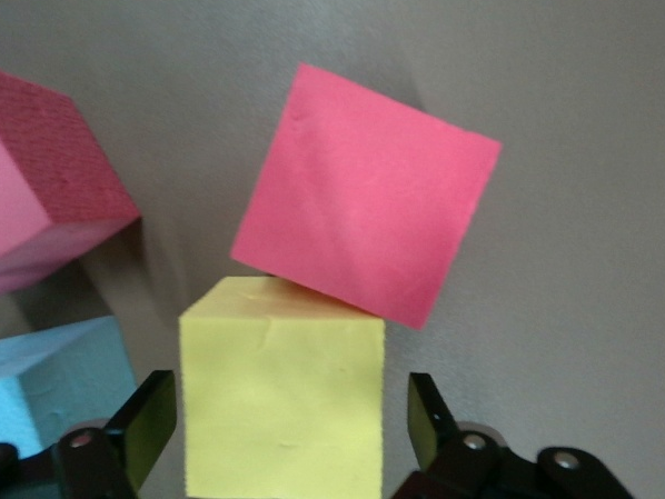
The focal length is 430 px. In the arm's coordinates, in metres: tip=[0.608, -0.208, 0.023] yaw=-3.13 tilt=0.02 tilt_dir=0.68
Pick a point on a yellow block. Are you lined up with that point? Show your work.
Yellow block: pixel (284, 360)
Spot straight below the gripper: (291, 400)
Error right in the image ≈ 0.001 m
Error up in the image ≈ 0.028 m
Image right, in the arm's axes = (cos(yaw), sin(yaw)) = (cos(-3.13), sin(-3.13)) = (-1.000, -0.012)
Image up, in the arm's axes = (-sin(yaw), cos(yaw)) = (0.012, -1.000)
Move = error right × image right + error up × image up = 0.001 × (-1.000, -0.012) + 0.028 × (0.012, -1.000) = (-0.001, -0.028) m
Target = tip + move = (0.608, -0.208) + (-0.001, -0.028) = (0.607, -0.236) m
Distance to move = √((-0.001)² + (-0.028)²) = 0.028 m
Lined up (within 0.02 m)? 0.028 ≥ 0.02, so no
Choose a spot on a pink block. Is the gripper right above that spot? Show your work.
Pink block: pixel (370, 187)
Spot straight below the gripper: (291, 400)
Error right in the image ≈ 0.027 m
Error up in the image ≈ 0.080 m
Image right, in the arm's axes = (cos(yaw), sin(yaw)) = (cos(-3.13), sin(-3.13)) = (-1.000, -0.012)
Image up, in the arm's axes = (-sin(yaw), cos(yaw)) = (0.012, -1.000)
Move = error right × image right + error up × image up = 0.027 × (-1.000, -0.012) + 0.080 × (0.012, -1.000) = (-0.026, -0.080) m
Target = tip + move = (0.608, -0.208) + (-0.026, -0.080) = (0.582, -0.288) m
Distance to move = √((-0.026)² + (-0.080)²) = 0.084 m
Lined up (within 0.02 m)? 0.084 ≥ 0.02, so no
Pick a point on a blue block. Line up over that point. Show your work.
Blue block: pixel (33, 385)
Spot straight below the gripper: (291, 400)
Error right in the image ≈ -0.082 m
Error up in the image ≈ 0.018 m
Image right, in the arm's axes = (cos(yaw), sin(yaw)) = (cos(-3.13), sin(-3.13)) = (-1.000, -0.012)
Image up, in the arm's axes = (-sin(yaw), cos(yaw)) = (0.012, -1.000)
Move = error right × image right + error up × image up = -0.082 × (-1.000, -0.012) + 0.018 × (0.012, -1.000) = (0.082, -0.017) m
Target = tip + move = (0.608, -0.208) + (0.082, -0.017) = (0.690, -0.225) m
Distance to move = √(0.082² + (-0.017)²) = 0.084 m
Lined up to begin with (within 0.02 m)? 0.084 ≥ 0.02, so no
